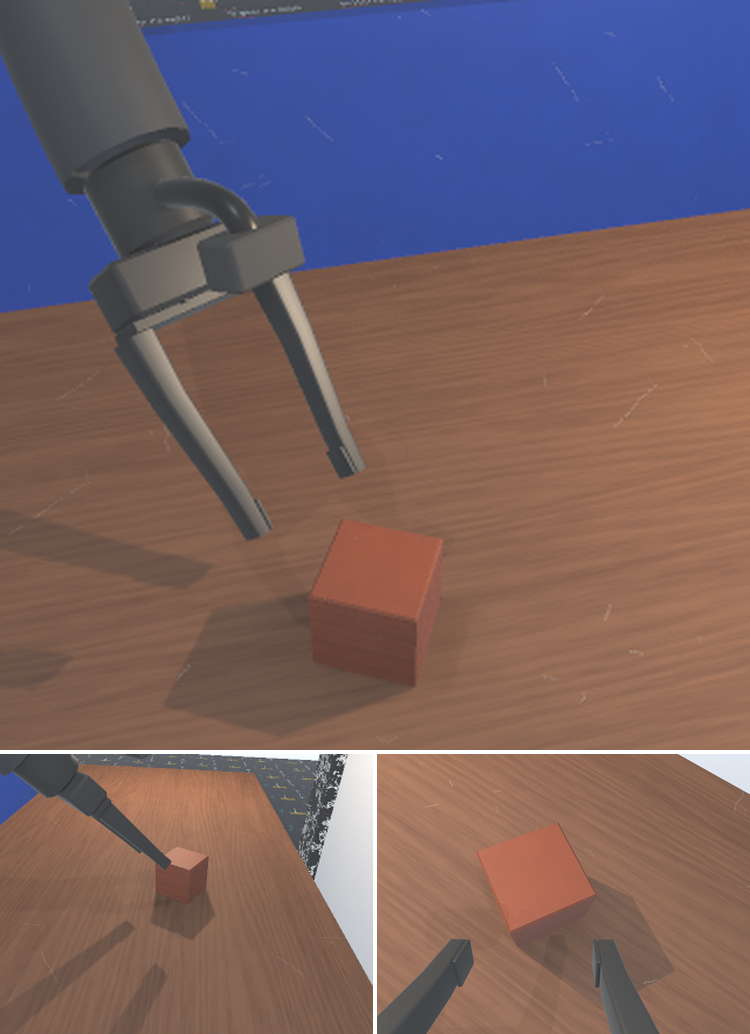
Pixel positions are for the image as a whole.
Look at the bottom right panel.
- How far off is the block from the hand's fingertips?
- 1.7 inches.
